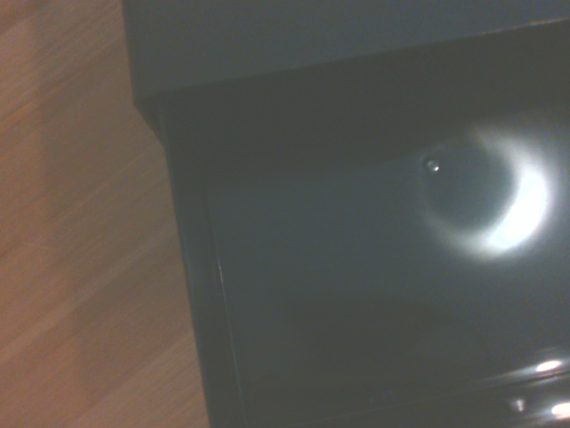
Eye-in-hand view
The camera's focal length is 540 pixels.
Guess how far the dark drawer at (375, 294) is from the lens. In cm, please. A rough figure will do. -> 27
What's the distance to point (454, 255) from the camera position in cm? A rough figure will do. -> 28
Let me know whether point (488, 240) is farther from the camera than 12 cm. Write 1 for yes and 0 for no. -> 1
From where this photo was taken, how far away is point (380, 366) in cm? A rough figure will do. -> 27
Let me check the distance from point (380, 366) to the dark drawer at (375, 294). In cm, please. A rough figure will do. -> 4
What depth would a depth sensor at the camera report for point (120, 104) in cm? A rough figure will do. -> 30
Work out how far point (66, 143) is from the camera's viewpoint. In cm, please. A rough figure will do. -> 30
